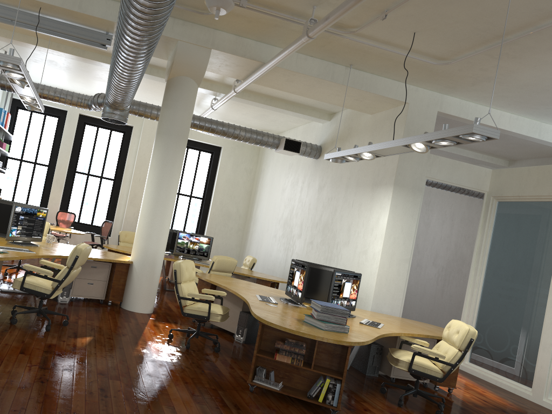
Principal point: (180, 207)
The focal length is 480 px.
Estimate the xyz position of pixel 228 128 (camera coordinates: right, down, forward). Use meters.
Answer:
(1.03, -1.68, 10.16)

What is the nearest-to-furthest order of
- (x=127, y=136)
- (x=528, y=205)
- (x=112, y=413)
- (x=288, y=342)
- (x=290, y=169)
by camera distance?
(x=112, y=413) < (x=288, y=342) < (x=528, y=205) < (x=290, y=169) < (x=127, y=136)

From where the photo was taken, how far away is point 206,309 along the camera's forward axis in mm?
5794

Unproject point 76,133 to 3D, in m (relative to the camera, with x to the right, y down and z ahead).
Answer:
(-2.99, -2.12, 13.77)

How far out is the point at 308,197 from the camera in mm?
10736

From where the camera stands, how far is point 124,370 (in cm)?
455

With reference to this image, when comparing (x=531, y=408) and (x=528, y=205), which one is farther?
(x=528, y=205)

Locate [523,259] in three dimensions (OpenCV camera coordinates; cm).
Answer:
(526, 81, 733)

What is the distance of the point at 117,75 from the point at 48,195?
7.54 m

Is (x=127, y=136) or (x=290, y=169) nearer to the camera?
(x=290, y=169)

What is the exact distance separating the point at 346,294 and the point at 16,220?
446 centimetres

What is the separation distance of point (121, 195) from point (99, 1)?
7.46 metres

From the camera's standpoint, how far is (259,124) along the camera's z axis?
12713mm

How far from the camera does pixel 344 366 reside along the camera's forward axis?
14.6 feet

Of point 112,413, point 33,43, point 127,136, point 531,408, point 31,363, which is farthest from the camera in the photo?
point 127,136

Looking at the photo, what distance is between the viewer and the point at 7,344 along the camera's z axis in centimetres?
461

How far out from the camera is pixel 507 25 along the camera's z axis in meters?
5.48

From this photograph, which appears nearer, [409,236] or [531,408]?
[531,408]

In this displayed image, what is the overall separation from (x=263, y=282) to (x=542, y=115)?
18.2 feet

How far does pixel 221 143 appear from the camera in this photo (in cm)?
1440

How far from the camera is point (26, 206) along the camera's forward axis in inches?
261

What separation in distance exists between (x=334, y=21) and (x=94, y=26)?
365 cm

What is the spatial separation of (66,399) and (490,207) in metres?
7.68
